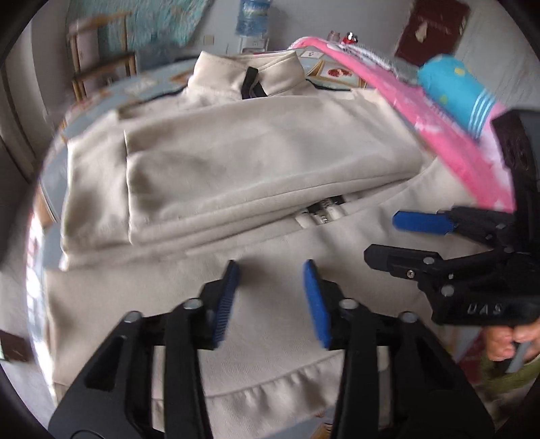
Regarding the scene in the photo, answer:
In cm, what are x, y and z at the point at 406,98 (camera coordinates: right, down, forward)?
(34.3, -29.7, 38.3)

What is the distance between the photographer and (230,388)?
0.276 feet

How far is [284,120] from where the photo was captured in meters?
0.23

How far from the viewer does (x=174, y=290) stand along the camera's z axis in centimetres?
11.1

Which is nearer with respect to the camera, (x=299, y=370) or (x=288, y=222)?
(x=299, y=370)

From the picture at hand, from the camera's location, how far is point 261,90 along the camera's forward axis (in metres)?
0.27

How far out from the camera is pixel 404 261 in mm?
106

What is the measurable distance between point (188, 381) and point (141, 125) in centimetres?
22.9

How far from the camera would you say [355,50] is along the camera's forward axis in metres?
0.63

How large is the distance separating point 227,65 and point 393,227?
28.9 cm

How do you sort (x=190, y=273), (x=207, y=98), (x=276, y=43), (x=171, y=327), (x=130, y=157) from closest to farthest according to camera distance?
(x=171, y=327) < (x=190, y=273) < (x=130, y=157) < (x=207, y=98) < (x=276, y=43)

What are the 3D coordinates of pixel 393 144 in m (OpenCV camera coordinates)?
(0.166, -0.097, 0.236)

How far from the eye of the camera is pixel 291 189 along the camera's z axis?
0.517ft

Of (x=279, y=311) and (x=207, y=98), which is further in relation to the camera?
(x=207, y=98)

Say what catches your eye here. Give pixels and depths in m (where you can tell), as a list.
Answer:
- blue pillow [455, 84]
- beige zip jacket [270, 162]: 0.188 m
- water bottle [251, 17]
- wooden chair [101, 60]
- pink blanket [421, 118]: 0.344 m

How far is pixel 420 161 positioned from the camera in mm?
225

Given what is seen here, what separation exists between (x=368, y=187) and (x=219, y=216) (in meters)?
0.14

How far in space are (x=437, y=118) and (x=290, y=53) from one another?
0.48m
